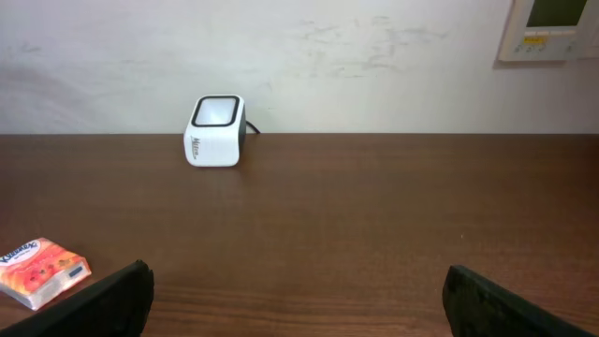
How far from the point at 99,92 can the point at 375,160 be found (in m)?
0.56

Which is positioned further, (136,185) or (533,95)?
(533,95)

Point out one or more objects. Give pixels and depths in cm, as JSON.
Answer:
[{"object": "orange box", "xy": [42, 272], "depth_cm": 28.4}, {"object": "scanner", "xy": [216, 132], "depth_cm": 48.6}]

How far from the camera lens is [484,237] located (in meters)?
0.35

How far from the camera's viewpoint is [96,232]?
14.64 inches

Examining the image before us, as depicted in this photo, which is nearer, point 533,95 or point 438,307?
point 438,307

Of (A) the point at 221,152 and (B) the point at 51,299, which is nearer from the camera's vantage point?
(B) the point at 51,299

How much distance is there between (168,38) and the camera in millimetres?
554

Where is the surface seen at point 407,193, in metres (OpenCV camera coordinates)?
(0.158, 0.037, 0.432)

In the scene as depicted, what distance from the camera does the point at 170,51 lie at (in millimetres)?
566

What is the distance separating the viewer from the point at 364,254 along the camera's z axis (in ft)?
1.09

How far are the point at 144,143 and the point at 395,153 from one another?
1.581 ft

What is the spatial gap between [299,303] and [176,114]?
1.607 ft

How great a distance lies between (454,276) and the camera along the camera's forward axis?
0.291 ft

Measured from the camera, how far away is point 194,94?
604 mm

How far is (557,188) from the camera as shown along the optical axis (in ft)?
1.43

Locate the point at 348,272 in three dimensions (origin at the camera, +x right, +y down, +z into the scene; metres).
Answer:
(0.053, 0.108, 0.309)

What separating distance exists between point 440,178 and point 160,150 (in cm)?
49.2
